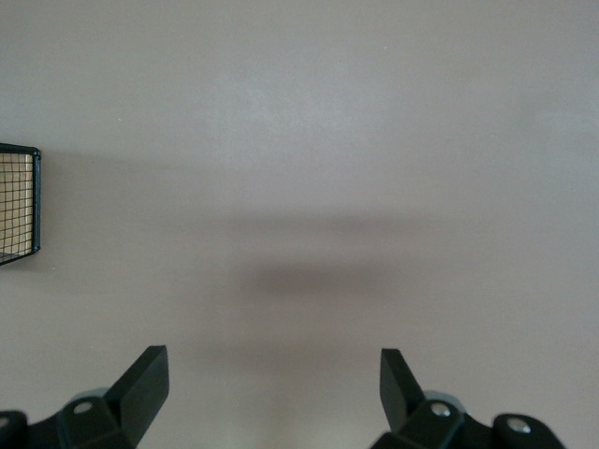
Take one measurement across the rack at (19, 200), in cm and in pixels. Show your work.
Physical size: about 16.3 cm
Edge pixels: (20, 146), (20, 258)
Size in pixels = 258 - 146 = 112 px
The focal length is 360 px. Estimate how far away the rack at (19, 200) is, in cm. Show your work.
Depth = focal length * physical size / size in pixels = 360 * 16.3 / 112 = 52.4 cm
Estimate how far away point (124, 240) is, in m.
0.550
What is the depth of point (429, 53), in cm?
50.4
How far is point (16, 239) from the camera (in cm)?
51.4
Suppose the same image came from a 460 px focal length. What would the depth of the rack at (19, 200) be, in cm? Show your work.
Depth = focal length * physical size / size in pixels = 460 * 16.3 / 112 = 66.9 cm
